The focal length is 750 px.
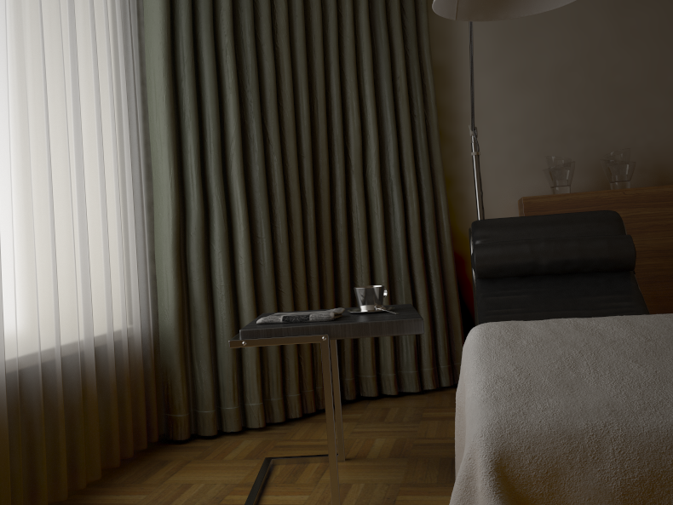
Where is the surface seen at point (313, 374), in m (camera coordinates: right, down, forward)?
(-0.10, 0.54, 3.38)

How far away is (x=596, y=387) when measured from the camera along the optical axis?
1.58 meters

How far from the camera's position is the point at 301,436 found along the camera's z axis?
3.00 m

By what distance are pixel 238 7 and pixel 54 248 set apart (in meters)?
1.46

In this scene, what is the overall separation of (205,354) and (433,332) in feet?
3.89

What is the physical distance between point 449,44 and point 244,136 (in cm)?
142

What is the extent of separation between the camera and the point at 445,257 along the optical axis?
377 cm

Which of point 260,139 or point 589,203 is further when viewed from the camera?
point 589,203

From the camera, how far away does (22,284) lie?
215 centimetres

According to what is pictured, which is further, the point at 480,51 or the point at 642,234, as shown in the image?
the point at 480,51

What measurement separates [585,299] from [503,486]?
138 centimetres

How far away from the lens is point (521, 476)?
4.81 ft

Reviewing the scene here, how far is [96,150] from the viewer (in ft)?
8.44

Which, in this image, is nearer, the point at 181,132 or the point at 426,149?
the point at 181,132

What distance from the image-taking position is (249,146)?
3179 mm

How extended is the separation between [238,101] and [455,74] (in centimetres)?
139

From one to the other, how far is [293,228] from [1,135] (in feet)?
4.80

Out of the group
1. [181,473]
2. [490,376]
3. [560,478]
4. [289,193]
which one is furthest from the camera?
[289,193]

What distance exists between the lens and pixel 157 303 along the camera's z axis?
3.02 m

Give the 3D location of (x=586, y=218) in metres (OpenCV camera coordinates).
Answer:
(0.96, -0.13, 2.93)

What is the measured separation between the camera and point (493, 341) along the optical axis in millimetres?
1801

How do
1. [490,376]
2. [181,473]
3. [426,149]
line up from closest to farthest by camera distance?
[490,376] < [181,473] < [426,149]

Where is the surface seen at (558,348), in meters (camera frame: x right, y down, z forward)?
(0.50, 0.22, 1.73)
